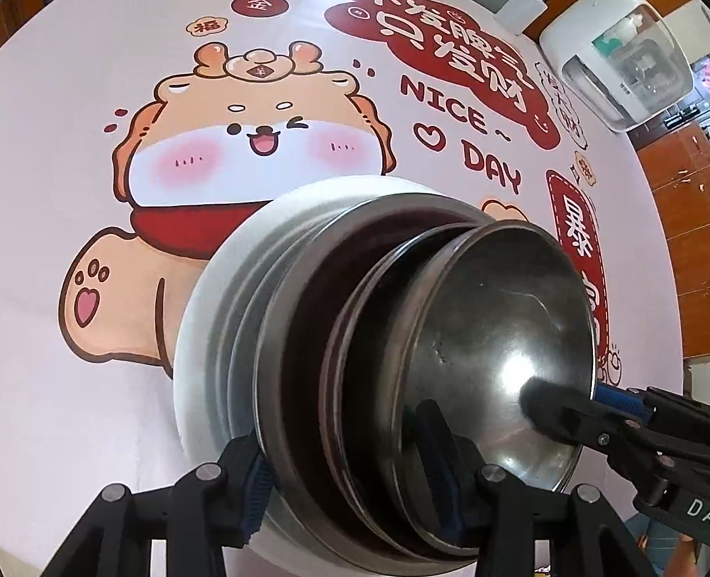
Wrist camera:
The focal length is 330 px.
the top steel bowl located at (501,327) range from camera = 13 cm
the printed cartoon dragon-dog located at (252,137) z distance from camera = 18 cm
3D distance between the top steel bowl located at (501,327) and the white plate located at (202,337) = 13 cm
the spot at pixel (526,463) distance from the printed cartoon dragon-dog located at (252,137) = 22 cm
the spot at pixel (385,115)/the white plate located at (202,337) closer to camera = the white plate located at (202,337)
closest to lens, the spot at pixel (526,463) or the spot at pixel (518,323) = the spot at pixel (526,463)
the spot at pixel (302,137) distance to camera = 20 cm
